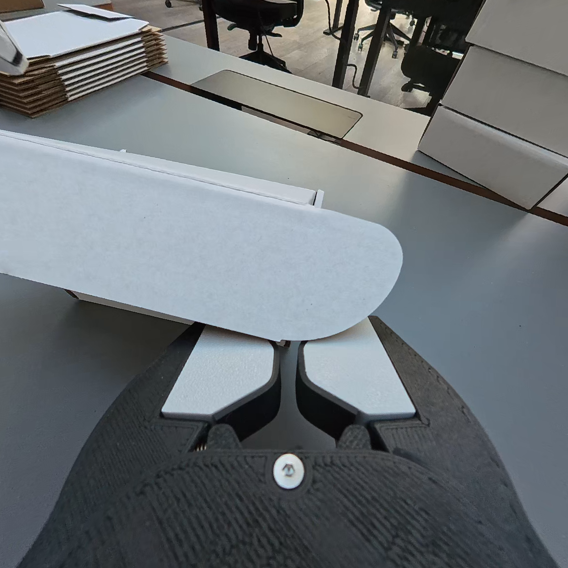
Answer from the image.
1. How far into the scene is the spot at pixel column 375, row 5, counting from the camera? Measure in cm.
278.9 centimetres
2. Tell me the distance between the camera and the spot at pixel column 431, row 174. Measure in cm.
32.1 centimetres
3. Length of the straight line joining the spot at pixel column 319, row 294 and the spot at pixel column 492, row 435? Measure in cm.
16.4 centimetres
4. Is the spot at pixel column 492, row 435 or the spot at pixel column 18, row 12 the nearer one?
the spot at pixel column 492, row 435
